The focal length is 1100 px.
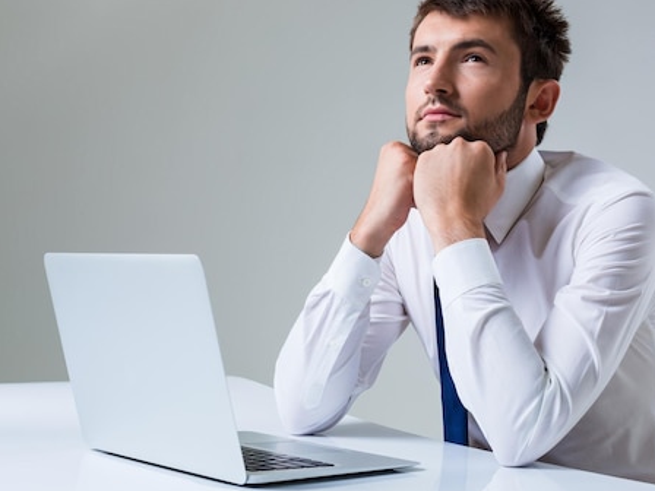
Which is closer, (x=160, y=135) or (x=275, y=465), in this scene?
(x=275, y=465)

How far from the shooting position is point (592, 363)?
58.3 inches

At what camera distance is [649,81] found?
12.7ft

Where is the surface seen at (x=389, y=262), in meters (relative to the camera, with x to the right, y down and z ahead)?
(0.11, 0.03, 2.00)

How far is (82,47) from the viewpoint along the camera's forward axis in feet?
13.8

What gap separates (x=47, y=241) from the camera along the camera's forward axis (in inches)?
164

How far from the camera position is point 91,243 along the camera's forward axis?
164 inches

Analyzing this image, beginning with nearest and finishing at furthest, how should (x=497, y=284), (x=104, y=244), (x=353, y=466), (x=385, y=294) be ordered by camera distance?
(x=353, y=466) → (x=497, y=284) → (x=385, y=294) → (x=104, y=244)

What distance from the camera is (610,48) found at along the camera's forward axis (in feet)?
12.9

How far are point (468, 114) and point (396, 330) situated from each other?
0.41 meters

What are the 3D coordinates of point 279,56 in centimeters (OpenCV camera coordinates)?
(-18, -73, 422)

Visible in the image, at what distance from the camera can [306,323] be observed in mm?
1791

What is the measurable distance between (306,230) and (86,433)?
2840mm

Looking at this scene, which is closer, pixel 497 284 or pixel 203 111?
pixel 497 284

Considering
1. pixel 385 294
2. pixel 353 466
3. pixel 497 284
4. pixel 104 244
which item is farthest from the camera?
pixel 104 244

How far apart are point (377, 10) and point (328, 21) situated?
7.7 inches

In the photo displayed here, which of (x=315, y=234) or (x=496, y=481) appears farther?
(x=315, y=234)

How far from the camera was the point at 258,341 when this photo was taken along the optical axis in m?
4.26

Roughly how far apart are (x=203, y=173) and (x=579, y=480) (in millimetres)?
3096

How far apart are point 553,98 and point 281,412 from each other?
82 cm

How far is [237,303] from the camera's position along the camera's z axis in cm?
424

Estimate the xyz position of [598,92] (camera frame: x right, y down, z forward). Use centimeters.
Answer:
(98, -55, 394)

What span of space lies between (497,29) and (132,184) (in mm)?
2502
